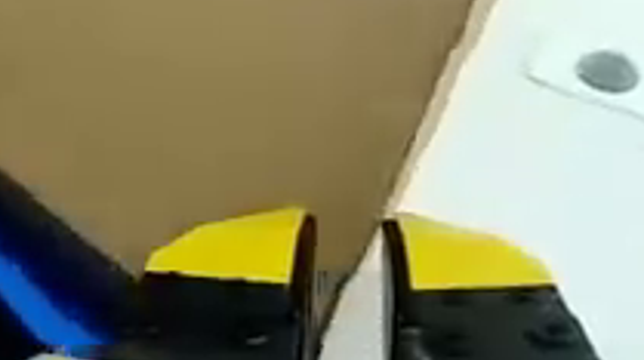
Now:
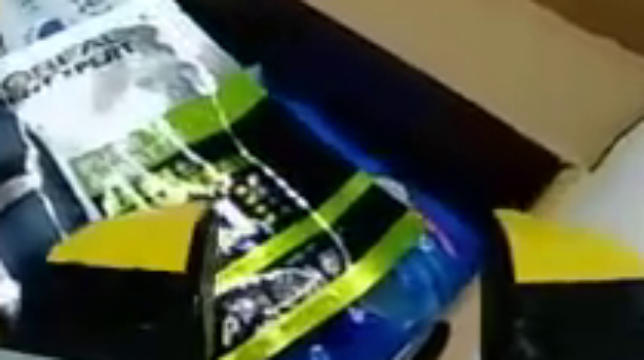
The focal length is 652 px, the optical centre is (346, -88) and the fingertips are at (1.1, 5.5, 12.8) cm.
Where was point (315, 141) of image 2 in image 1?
[8, 315]
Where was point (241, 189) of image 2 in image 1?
out of view
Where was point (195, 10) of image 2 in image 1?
out of view
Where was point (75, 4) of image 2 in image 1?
out of view
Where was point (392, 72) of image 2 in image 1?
[80, 235]
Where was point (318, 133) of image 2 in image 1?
[12, 306]
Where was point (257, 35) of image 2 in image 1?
out of view
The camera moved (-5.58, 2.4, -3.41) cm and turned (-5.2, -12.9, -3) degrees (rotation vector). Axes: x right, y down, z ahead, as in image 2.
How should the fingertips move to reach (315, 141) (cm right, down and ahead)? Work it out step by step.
Same point in image 1: (8, 315)
Lens distortion: too large to triangulate
Depth by eye ~ 20.6 cm
Right of the camera ~ -1.0 cm
Down from the camera ~ 7.6 cm
From the fingertips = (right, down, depth) - fingertips = (-1.0, 7.6, 20.6) - (1.1, 5.5, 12.8) = (-2.1, 2.1, 7.8) cm
Between the fingers? no
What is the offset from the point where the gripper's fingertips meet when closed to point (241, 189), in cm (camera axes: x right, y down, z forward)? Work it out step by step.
Same point in image 1: out of view, so can't triangulate
Depth by eye ~ 18.9 cm
Right of the camera ~ -3.3 cm
Down from the camera ~ 8.7 cm
From the fingertips = (right, down, depth) - fingertips = (-3.3, 8.7, 18.9) - (1.1, 5.5, 12.8) = (-4.4, 3.2, 6.1) cm
Between the fingers? no
